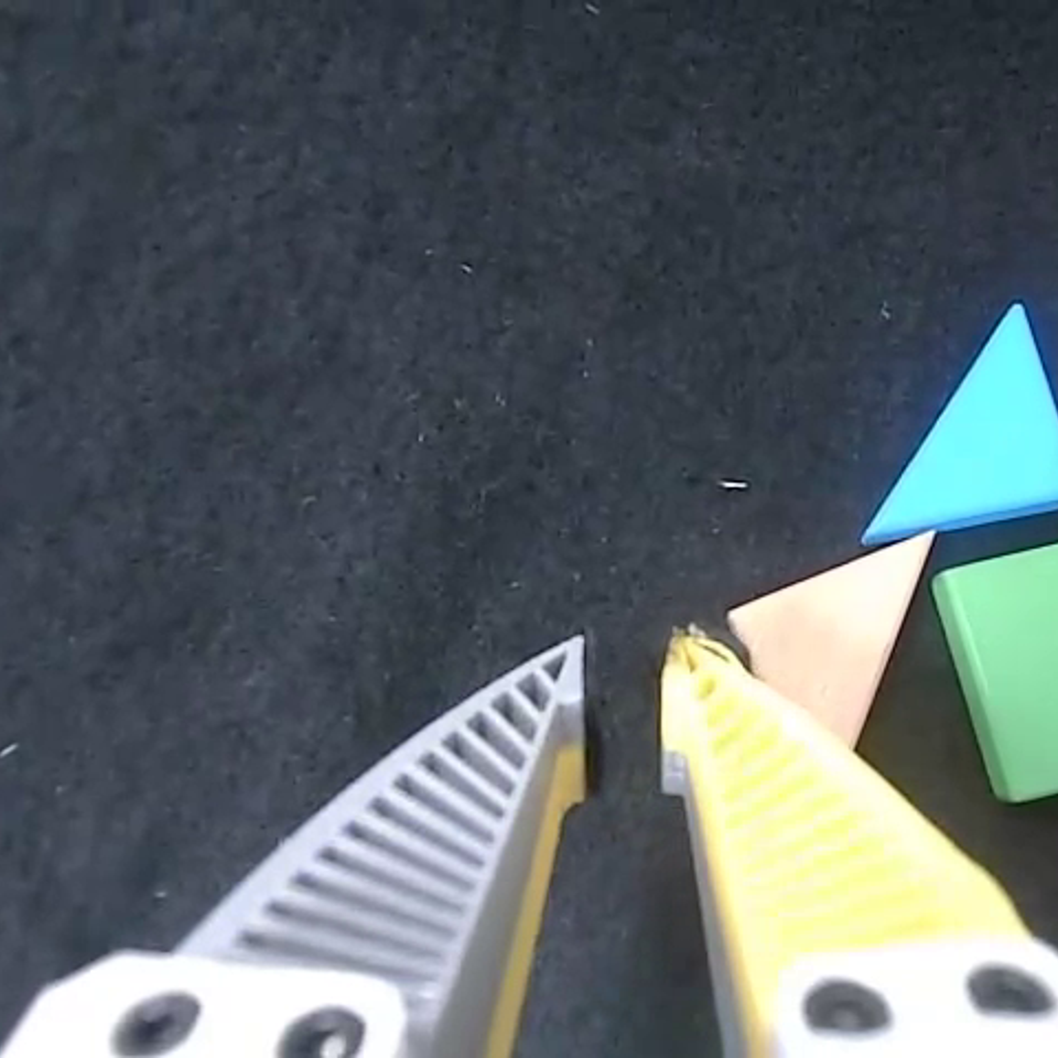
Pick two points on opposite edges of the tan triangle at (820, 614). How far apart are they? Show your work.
Physical size ≈ 1.9 cm
Opposite edges: (770, 595), (894, 642)
Size in the image = √((894 − 770)² + (642 − 595)²) = 133 px
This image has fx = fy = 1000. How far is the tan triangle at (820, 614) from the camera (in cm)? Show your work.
Distance from the camera = focal length × physical size ÷ size in the image = 1000 × 1.9 ÷ 133 = 14.3 cm
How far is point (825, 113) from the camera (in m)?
0.176
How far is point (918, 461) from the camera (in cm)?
15.4
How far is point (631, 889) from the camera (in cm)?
14.6
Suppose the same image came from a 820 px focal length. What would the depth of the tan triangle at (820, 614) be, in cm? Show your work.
Distance from the camera = focal length × physical size ÷ size in the image = 820 × 1.9 ÷ 133 = 11.7 cm
